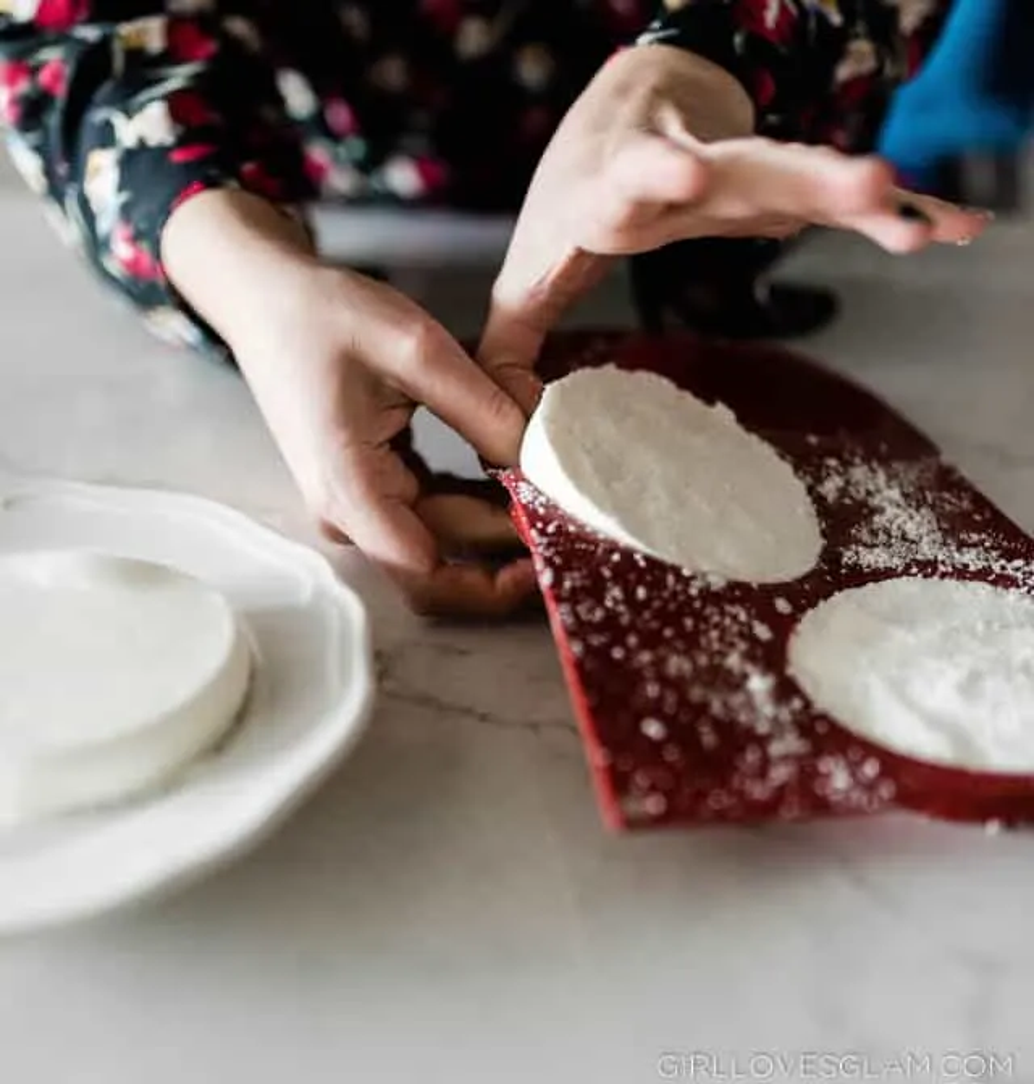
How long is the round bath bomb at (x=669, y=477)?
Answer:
It's 7.8 cm long.
